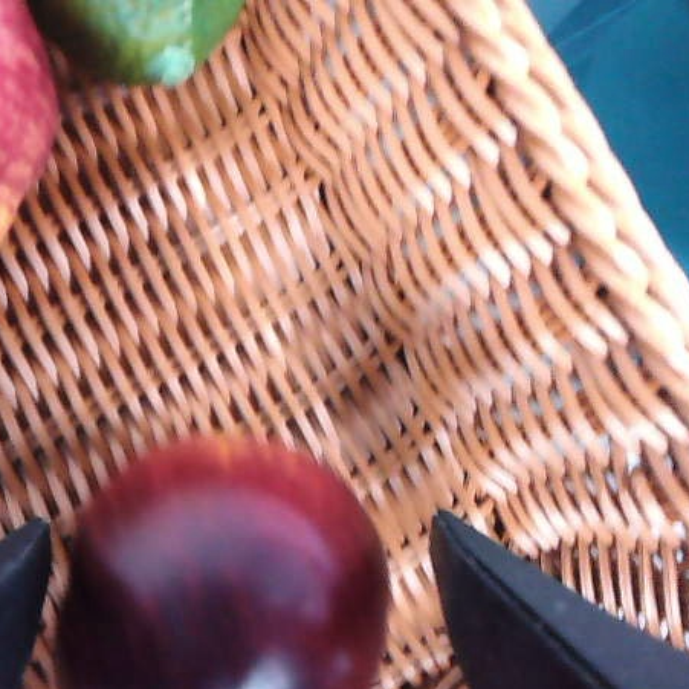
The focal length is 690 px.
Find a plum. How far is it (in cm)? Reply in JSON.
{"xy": [220, 590], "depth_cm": 10.6}
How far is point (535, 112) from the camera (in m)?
0.12
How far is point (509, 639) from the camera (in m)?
0.09
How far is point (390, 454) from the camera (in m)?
0.17
